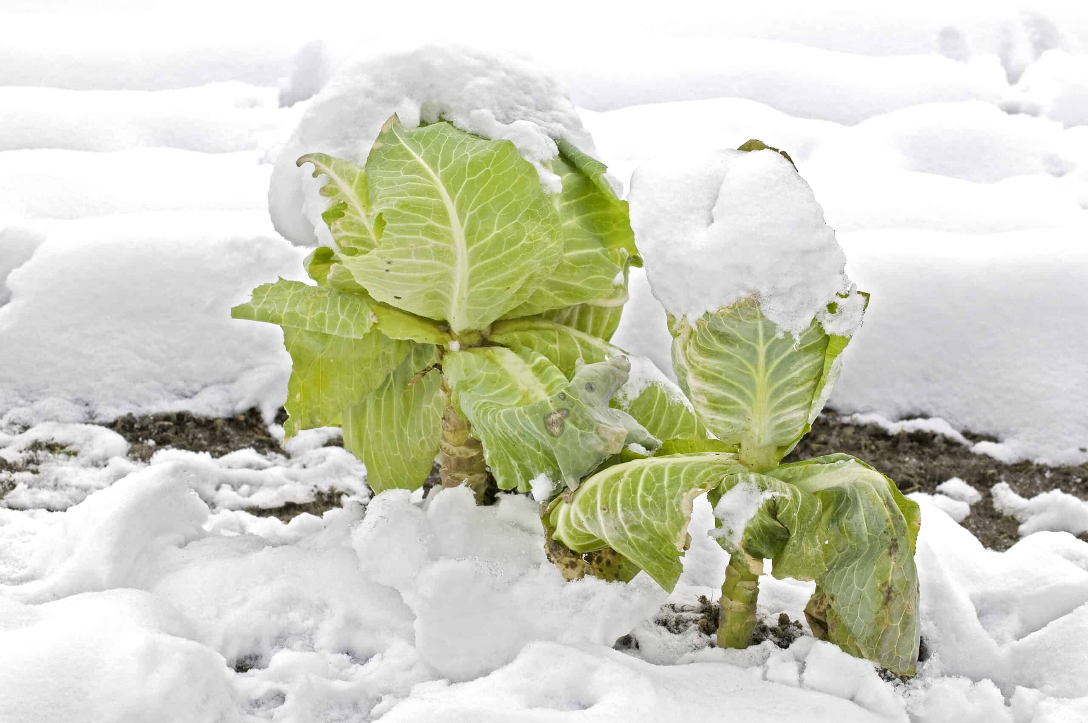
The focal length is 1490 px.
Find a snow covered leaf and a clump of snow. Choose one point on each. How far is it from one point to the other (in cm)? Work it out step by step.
Snow covered leaf: at (456, 225), depth ≈ 111.6 cm
Clump of snow: at (419, 103), depth ≈ 119.4 cm
Offset in the image plane ≈ 11.1 cm
Depth offset = 119.4 - 111.6 = 7.8 cm
Total distance = √(offset in the image plane² + depth offset²) = √(11.1² + 7.8²) = 13.6 cm
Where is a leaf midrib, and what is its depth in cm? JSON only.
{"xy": [456, 243], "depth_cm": 112.1}
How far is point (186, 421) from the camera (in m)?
1.703
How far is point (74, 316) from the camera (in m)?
1.763
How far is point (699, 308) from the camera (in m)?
1.002
